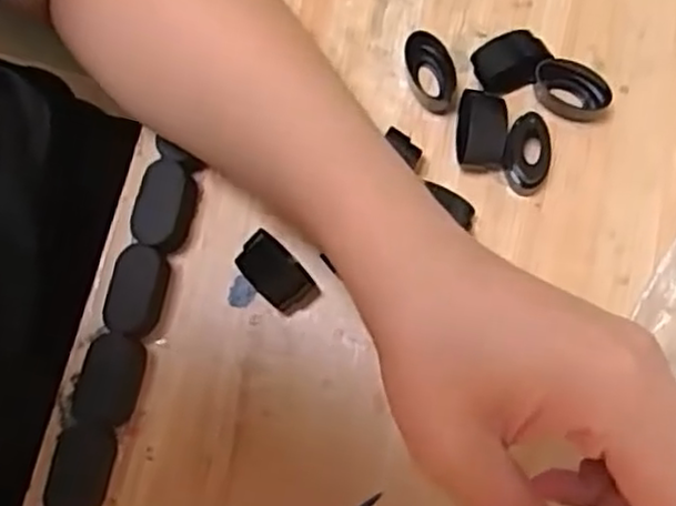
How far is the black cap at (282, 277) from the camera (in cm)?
31.8
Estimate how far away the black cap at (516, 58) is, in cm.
33.7
